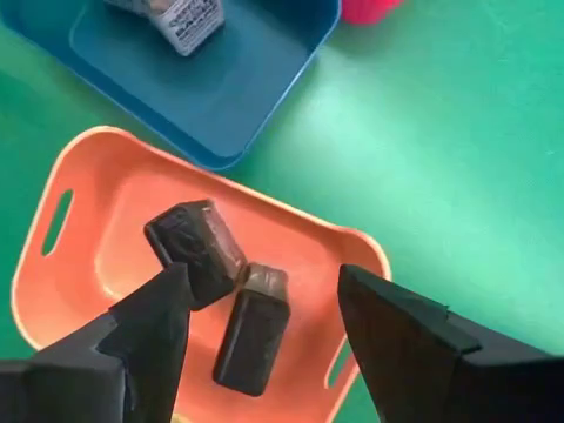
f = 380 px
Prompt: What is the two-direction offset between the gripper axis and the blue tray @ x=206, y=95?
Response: 2.8 cm left; 3.8 cm up

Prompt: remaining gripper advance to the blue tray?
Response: 20.3 cm

